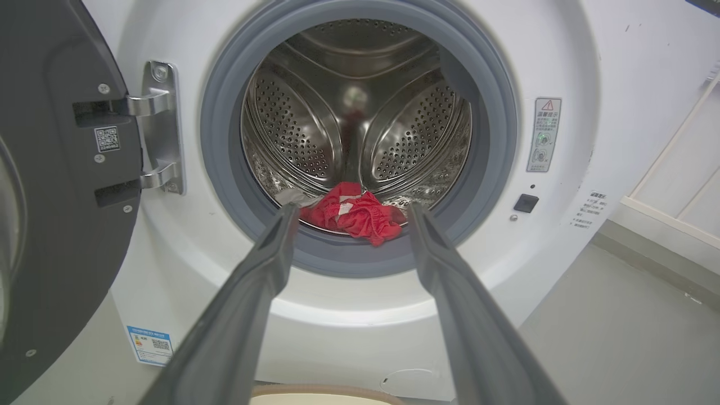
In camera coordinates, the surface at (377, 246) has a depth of 418 mm.
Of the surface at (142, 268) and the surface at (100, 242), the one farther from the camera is the surface at (142, 268).
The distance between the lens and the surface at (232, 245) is 368 mm.
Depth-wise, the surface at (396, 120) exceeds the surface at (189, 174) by 356 mm.
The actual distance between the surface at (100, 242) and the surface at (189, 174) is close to 105 mm.
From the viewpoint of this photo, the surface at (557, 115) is 281 mm away.
